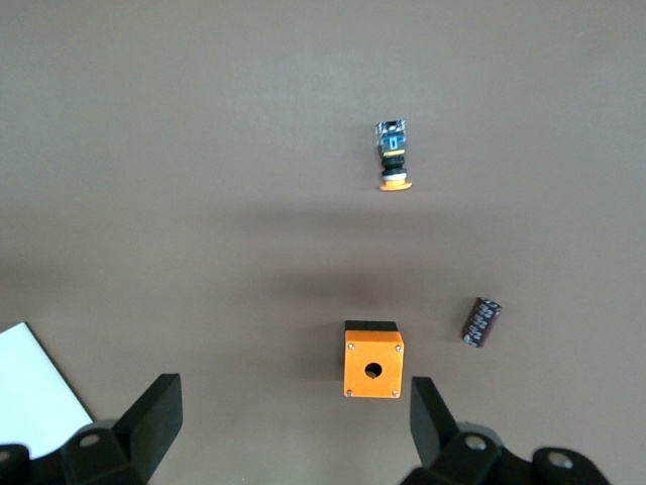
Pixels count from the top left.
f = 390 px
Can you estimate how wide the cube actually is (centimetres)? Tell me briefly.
Around 7.3 cm, I'd say.
